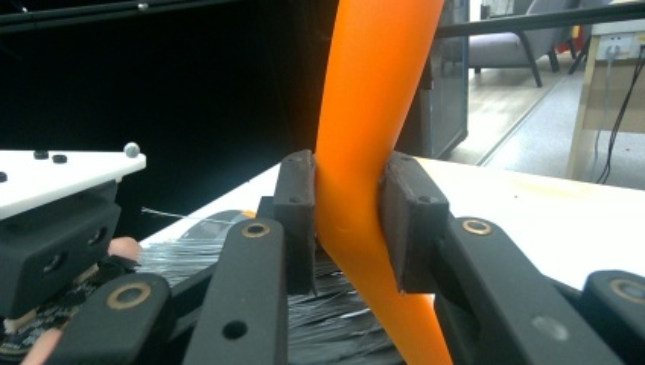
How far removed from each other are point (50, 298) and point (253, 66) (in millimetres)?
1298

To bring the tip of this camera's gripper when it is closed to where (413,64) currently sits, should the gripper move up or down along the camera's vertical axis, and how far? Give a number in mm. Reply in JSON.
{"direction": "up", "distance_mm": 35}

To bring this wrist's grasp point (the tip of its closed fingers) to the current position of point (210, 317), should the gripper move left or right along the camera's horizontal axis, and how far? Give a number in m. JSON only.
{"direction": "left", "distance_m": 0.026}

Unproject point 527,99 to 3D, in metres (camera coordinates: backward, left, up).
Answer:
(-2.665, -1.664, 0.670)

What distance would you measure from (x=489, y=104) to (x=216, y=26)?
7.678ft

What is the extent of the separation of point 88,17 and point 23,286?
1.02 meters

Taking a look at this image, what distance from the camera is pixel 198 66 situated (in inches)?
44.46

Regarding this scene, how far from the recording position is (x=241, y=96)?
1290 mm

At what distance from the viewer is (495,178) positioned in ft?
1.60

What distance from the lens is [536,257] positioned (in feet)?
1.05

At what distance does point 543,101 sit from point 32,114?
3056 millimetres

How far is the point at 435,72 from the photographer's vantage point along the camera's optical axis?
1542mm

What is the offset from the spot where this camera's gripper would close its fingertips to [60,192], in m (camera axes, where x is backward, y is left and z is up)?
(-0.006, 0.103, 0.003)

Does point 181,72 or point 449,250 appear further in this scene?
point 181,72

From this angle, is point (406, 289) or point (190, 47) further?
point (190, 47)

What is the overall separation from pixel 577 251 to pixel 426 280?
0.33 m

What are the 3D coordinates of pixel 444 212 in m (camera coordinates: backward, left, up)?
(-0.075, -0.028, -0.007)

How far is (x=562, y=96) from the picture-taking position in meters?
2.59

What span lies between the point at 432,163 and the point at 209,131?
887 mm

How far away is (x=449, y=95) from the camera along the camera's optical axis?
175.8 centimetres

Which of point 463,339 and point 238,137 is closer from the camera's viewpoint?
point 463,339

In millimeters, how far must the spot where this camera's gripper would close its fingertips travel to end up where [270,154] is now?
1380

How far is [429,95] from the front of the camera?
1.54m

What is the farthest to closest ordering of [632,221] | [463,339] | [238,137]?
[238,137] → [632,221] → [463,339]

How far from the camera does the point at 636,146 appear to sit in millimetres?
1643

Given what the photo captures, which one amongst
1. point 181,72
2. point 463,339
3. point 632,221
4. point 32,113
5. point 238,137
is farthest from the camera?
point 238,137

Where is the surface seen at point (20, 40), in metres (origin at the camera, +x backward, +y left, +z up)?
(-0.774, 0.708, 0.334)
